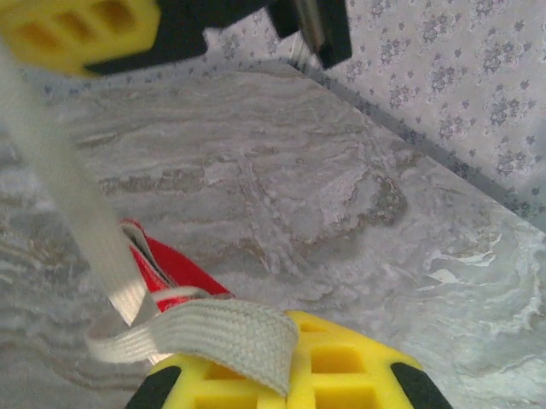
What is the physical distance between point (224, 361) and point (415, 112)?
682 mm

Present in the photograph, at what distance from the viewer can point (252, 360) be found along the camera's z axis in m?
0.063

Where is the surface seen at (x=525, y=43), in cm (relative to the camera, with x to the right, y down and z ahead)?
(37.1, -24.1, 49.4)

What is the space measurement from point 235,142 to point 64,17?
1.308 ft

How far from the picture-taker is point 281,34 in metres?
0.117

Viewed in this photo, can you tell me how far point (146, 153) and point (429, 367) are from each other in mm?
381

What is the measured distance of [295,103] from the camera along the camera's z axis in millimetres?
601

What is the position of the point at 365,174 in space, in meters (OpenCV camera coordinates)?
(0.130, -0.045, 0.491)

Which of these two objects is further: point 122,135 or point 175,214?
point 122,135

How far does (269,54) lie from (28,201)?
1.817 ft

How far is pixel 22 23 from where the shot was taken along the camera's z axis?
7.8 centimetres

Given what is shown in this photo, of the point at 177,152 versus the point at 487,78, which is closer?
the point at 177,152

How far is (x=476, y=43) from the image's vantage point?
53.8 centimetres

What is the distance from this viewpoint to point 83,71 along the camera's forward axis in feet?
0.305

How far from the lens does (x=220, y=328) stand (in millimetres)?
70

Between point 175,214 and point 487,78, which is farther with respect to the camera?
point 487,78

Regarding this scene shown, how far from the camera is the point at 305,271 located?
1.118 ft

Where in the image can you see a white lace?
(223, 333)
